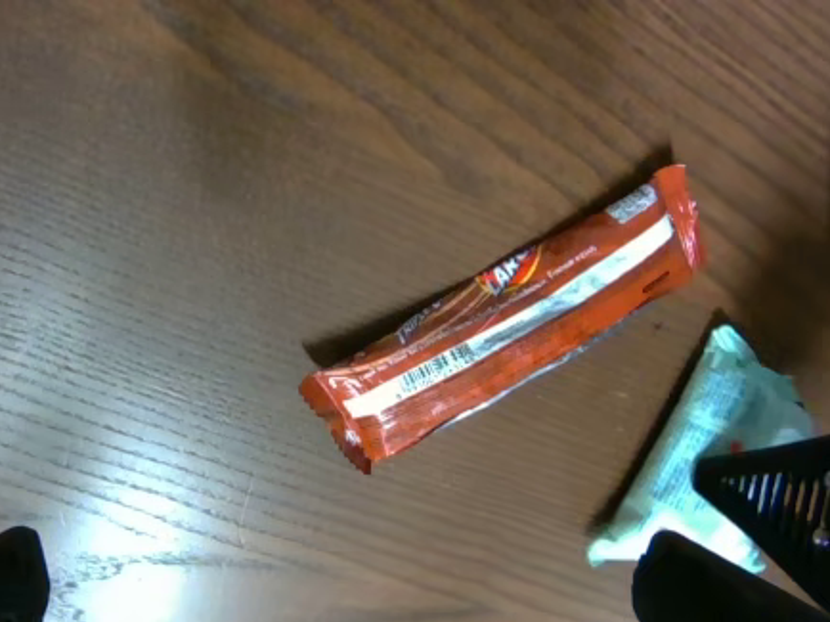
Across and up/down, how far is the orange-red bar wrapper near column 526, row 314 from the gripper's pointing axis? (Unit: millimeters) Right: 75 millimetres, then down: 24 millimetres
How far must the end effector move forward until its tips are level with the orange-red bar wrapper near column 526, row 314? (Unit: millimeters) Around 154 millimetres
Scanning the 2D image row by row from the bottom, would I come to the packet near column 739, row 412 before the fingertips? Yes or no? No
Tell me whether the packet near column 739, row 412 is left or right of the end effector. Right
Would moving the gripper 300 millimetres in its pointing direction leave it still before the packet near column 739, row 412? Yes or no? No
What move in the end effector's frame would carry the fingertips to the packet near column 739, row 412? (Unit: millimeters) Right: 195 millimetres, then down: 88 millimetres, then forward: 184 millimetres
